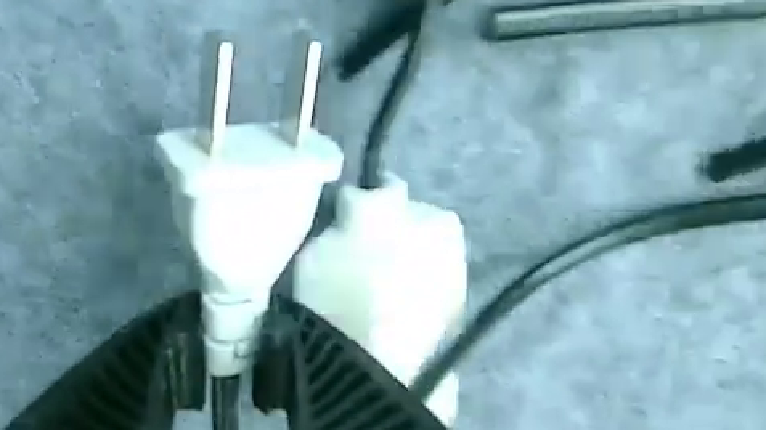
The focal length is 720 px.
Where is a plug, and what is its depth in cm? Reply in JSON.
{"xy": [246, 182], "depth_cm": 10.2}
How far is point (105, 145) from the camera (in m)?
0.130
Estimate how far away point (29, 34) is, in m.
0.121
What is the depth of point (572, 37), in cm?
11.7
